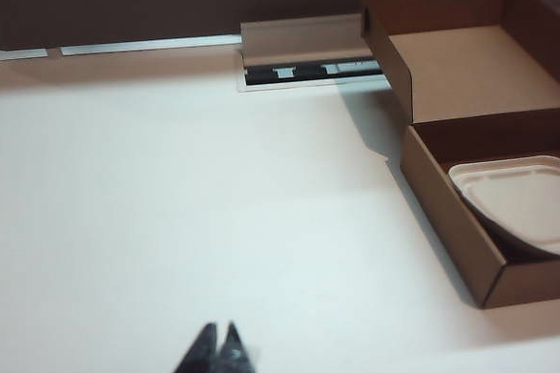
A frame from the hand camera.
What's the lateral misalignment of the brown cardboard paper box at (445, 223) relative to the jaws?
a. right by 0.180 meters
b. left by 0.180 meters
a. right by 0.180 meters
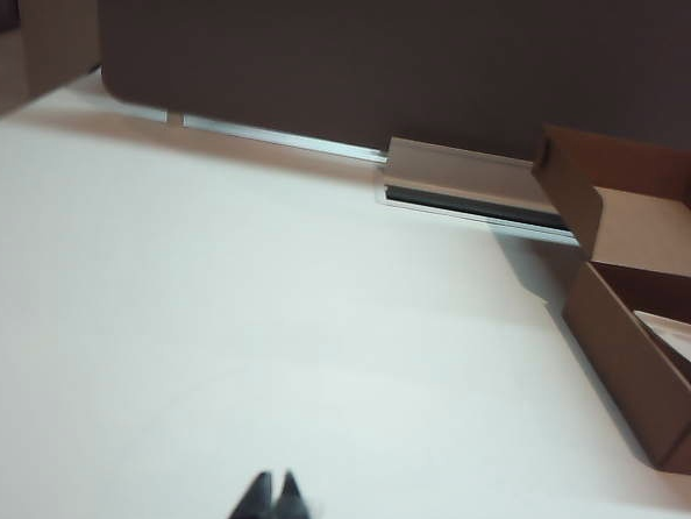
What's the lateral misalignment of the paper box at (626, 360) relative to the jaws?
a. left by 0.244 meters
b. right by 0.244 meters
b. right by 0.244 meters
